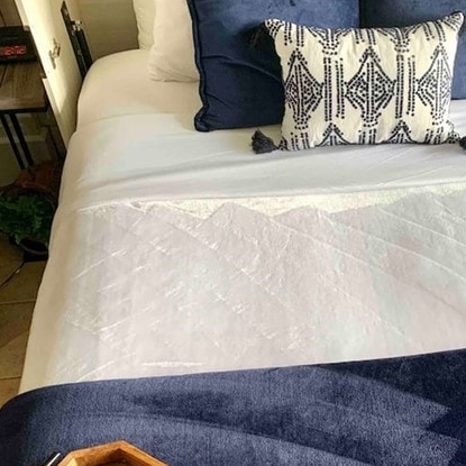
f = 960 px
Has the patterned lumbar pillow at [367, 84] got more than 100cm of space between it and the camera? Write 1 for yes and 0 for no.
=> 1
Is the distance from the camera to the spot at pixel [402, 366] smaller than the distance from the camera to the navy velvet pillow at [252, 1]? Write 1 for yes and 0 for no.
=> 1
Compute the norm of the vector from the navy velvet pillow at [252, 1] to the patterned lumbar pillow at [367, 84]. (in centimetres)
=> Roughly 39.0cm.
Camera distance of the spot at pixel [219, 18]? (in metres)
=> Roughly 2.613m.
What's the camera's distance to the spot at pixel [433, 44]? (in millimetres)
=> Roughly 2561mm.
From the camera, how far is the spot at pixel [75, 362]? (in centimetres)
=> Roughly 213.0cm.
